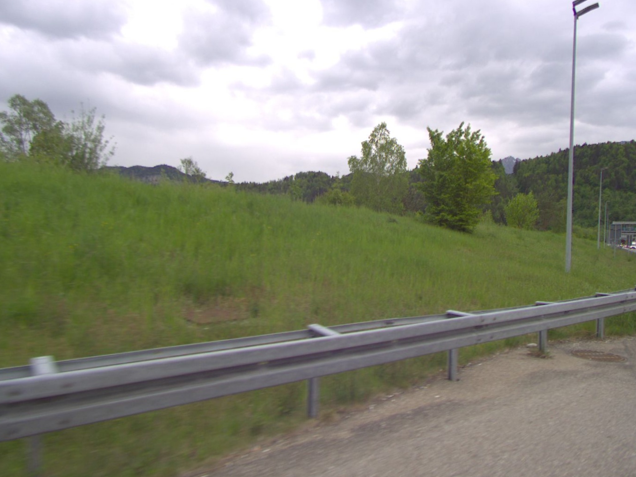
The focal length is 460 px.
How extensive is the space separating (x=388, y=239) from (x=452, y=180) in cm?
1317

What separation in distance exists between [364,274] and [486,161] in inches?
732

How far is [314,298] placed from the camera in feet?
23.3

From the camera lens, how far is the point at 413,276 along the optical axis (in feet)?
34.6

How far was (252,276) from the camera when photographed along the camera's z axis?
7.67 metres

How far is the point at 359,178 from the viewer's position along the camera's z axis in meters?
37.8

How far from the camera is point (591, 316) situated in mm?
6302

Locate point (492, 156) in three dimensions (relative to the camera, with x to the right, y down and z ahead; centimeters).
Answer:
(984, -441, 2604)

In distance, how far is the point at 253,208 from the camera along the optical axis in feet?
47.8

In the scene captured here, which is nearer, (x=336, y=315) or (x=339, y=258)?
(x=336, y=315)

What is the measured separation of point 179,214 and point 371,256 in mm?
4592

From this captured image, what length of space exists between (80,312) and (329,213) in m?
12.8

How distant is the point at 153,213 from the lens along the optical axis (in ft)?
38.2

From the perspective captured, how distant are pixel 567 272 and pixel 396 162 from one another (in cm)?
2399

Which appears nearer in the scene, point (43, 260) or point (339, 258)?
point (43, 260)

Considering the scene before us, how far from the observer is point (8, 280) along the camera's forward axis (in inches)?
218

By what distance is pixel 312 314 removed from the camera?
6737 millimetres

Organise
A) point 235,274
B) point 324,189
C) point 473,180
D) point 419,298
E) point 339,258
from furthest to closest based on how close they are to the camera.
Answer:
1. point 324,189
2. point 473,180
3. point 339,258
4. point 419,298
5. point 235,274

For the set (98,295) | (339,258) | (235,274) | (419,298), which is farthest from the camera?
(339,258)

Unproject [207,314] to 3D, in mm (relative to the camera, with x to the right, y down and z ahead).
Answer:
(-1370, 913, 5742)

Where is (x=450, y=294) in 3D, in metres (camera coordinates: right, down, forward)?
(2.73, 1.10, 9.49)

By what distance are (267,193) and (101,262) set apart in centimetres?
1168

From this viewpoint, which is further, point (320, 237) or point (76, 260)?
point (320, 237)
